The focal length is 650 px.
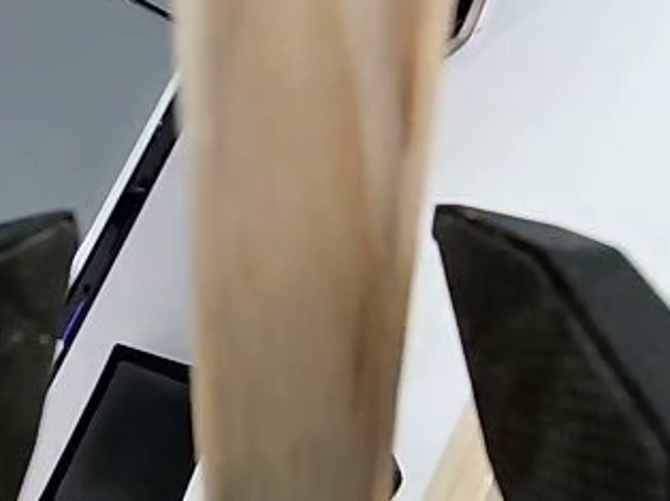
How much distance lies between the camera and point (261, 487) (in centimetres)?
9.2

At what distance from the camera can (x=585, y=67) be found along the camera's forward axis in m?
0.39

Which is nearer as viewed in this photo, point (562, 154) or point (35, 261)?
point (35, 261)

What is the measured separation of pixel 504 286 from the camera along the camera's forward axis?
85mm

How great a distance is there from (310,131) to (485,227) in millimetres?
32

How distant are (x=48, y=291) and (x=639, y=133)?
298mm

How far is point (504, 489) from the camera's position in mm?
89

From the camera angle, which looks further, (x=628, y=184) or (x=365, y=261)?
(x=628, y=184)

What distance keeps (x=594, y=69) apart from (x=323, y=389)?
1.135 feet

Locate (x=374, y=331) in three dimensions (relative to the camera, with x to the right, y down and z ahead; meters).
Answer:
(0.005, 0.010, 0.082)

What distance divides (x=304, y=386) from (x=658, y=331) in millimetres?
39

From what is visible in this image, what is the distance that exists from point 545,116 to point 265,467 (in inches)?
13.91

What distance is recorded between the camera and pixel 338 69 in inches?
2.75

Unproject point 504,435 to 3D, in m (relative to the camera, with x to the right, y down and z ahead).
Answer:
(0.021, 0.023, 0.088)

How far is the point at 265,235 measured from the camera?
0.07 m

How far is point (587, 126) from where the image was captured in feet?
1.17

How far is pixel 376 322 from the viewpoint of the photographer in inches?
3.22

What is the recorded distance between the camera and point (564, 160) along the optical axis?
0.36 metres

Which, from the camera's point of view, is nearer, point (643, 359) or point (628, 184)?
point (643, 359)

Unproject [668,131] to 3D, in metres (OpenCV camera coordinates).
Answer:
(0.141, -0.052, 0.303)
